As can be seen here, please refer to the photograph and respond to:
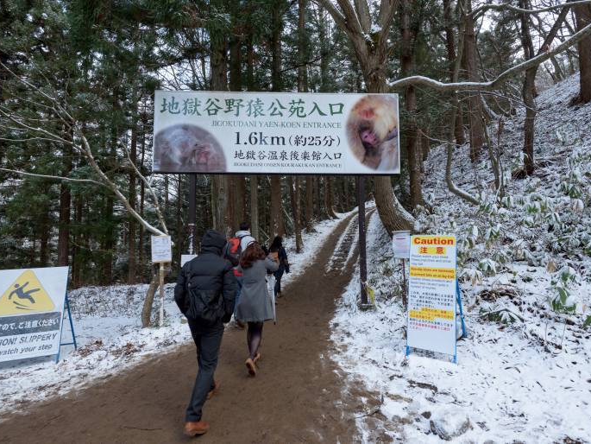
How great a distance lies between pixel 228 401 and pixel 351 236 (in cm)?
1505

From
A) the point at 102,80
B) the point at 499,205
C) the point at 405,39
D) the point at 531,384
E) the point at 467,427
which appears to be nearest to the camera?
the point at 467,427

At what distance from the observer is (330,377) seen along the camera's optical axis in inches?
162

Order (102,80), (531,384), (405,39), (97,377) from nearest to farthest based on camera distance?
1. (531,384)
2. (97,377)
3. (102,80)
4. (405,39)

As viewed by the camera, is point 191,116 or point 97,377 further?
point 191,116

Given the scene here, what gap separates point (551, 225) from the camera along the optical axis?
235 inches

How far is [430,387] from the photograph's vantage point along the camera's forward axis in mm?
3668

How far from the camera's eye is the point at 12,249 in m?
15.6

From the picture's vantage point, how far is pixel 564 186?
5.41m

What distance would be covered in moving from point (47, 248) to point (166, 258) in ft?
46.4

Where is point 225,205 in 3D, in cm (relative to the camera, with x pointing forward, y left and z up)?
(853, 194, 47)

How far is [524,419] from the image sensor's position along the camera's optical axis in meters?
2.96

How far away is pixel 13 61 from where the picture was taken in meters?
10.8

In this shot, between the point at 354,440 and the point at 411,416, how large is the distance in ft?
2.31

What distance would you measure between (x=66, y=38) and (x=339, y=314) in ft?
38.4

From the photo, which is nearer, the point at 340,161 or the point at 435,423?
the point at 435,423

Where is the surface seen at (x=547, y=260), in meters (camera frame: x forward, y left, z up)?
(5.34, -4.33, -0.66)

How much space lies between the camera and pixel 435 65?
39.8ft

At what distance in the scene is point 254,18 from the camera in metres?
8.26

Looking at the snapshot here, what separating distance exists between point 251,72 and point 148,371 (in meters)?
9.60

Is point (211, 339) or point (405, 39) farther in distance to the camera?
point (405, 39)

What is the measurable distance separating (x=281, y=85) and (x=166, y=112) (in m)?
5.53

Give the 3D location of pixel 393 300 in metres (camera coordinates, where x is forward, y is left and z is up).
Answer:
(6.69, -2.12, -1.69)
